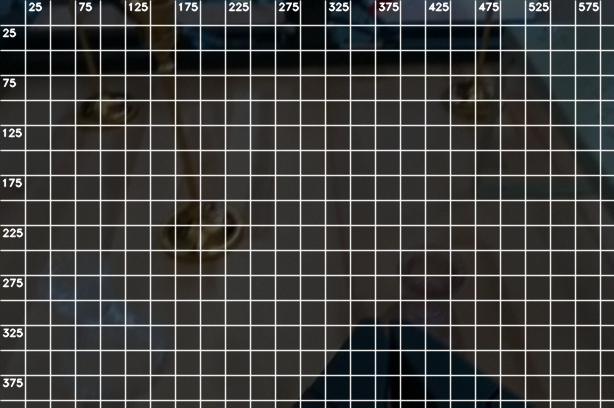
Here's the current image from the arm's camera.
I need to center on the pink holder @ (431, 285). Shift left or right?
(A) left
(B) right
B

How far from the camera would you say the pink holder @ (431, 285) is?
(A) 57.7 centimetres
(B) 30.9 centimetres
B

